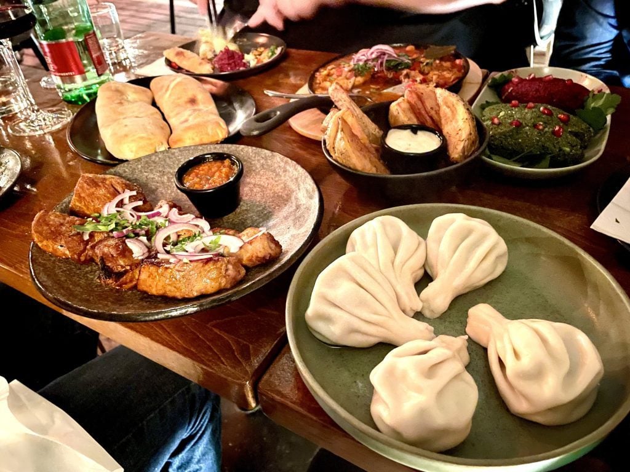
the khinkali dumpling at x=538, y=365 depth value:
41 cm
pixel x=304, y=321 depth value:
46 cm
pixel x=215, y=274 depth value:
51 cm
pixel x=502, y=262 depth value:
49 cm
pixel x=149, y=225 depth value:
59 cm
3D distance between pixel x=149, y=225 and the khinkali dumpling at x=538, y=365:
36 cm
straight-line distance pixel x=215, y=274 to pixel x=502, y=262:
23 cm
